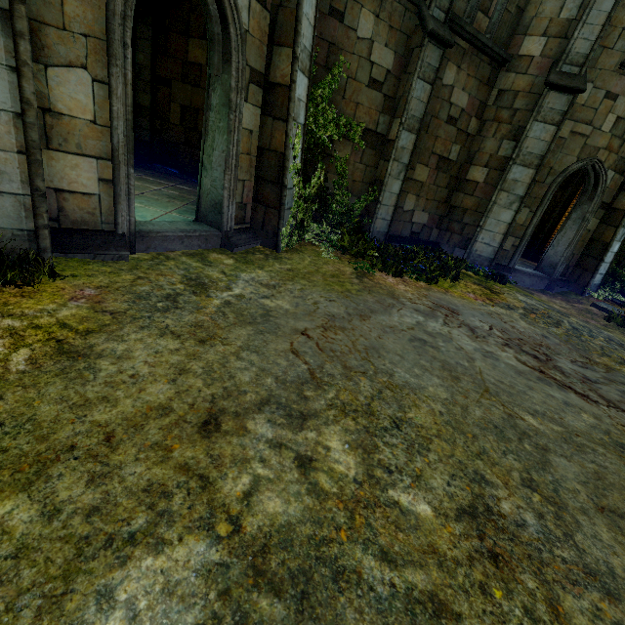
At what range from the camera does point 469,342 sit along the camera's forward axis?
16.0 ft

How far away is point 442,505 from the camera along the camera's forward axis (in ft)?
7.22

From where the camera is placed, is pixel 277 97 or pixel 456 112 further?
pixel 456 112

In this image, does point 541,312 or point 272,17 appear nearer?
point 272,17

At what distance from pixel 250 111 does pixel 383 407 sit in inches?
219

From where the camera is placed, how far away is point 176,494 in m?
1.85

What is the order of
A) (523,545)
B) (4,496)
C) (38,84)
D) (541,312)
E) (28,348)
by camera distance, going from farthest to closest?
(541,312)
(38,84)
(28,348)
(523,545)
(4,496)

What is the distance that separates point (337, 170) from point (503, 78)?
6301 mm

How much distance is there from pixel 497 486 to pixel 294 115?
20.8 feet

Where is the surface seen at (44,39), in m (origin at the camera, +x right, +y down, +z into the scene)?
(-2.98, -3.03, 3.47)

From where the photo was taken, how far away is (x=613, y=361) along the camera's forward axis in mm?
5730

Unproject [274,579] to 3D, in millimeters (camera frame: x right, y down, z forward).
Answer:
(-190, 1350, 1579)

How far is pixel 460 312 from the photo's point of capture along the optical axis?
5953 mm

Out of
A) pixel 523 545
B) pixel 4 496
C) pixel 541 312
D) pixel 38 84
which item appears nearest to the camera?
pixel 4 496

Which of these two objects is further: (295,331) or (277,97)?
(277,97)

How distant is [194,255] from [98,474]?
425cm

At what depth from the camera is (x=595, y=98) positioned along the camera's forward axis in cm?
902

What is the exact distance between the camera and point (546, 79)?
866cm

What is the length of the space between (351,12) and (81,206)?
715cm

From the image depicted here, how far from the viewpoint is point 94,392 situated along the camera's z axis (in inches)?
92.0

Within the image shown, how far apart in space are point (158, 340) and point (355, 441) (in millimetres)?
2071

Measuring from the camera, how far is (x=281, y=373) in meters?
3.08

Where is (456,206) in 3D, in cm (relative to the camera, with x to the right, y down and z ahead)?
(502, -369, 1089)
